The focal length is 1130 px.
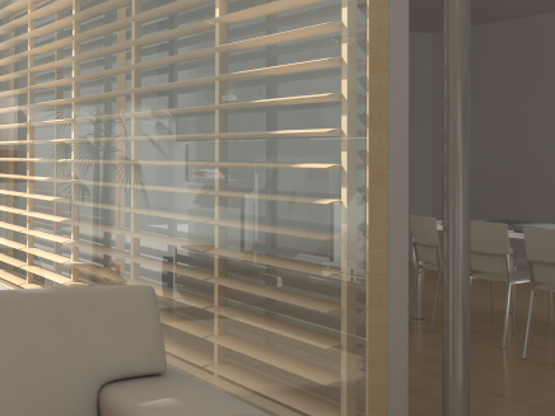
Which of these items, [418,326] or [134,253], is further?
[418,326]

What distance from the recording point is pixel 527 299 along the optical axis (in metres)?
9.89

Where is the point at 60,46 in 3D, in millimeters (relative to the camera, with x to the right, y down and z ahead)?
(-807, -601, 4165)

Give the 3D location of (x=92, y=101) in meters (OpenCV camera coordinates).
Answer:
(-0.70, -0.40, 4.23)

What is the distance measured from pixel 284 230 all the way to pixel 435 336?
11.5ft

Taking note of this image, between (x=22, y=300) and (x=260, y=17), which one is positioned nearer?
(x=22, y=300)

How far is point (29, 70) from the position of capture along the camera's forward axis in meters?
4.12

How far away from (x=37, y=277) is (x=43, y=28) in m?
0.92

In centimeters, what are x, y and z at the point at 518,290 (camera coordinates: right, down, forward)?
(223, 76, 1054)

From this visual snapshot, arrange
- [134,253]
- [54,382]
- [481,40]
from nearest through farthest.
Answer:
1. [54,382]
2. [134,253]
3. [481,40]

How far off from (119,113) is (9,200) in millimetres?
525

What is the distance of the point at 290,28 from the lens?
181 inches

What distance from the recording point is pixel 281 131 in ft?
15.1

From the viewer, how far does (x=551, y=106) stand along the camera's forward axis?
37.4ft

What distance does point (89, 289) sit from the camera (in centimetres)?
345

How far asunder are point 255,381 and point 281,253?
1.71 ft

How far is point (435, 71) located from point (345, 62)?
8.73 meters

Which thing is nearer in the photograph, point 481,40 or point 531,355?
point 531,355

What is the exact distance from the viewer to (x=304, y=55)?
4620 millimetres

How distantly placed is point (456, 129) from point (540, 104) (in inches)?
274

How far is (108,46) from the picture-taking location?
13.9 feet

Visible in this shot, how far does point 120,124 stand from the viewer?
14.1 ft

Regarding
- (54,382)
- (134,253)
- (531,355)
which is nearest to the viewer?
(54,382)
